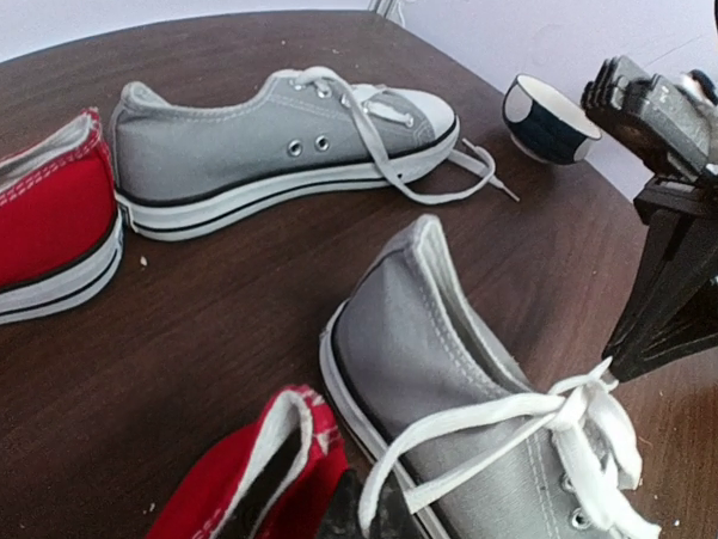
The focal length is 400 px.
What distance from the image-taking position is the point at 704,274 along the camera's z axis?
0.124 meters

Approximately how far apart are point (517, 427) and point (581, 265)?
0.240 meters

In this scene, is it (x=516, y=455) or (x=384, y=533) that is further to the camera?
(x=516, y=455)

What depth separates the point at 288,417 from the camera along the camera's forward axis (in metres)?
0.087

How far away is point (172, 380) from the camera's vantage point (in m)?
0.149

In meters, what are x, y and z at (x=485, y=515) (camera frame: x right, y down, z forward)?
(0.042, 0.082, 0.113)

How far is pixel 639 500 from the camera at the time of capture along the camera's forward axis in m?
0.181

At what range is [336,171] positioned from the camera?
229 mm

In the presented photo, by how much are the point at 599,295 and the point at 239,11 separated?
0.506 meters

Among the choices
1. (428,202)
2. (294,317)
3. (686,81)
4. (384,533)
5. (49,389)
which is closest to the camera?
(384,533)

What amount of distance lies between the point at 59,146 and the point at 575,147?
412 mm

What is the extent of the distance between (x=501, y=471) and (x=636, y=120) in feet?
0.422

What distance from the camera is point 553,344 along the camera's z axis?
236mm

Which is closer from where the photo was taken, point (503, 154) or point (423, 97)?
point (423, 97)

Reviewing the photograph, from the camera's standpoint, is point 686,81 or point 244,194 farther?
point 244,194

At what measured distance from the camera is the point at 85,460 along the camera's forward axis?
0.383ft

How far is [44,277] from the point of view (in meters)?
0.126

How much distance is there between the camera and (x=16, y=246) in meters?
0.112

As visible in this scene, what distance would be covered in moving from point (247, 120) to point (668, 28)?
0.564m

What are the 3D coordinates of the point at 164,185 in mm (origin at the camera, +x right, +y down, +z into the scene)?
(-86, -37, 162)

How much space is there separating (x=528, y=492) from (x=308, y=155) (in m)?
0.183

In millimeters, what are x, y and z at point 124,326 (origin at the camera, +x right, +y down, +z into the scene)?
(-103, 25, 155)

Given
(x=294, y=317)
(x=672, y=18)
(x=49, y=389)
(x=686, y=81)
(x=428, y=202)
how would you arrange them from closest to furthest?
(x=686, y=81) < (x=49, y=389) < (x=294, y=317) < (x=428, y=202) < (x=672, y=18)
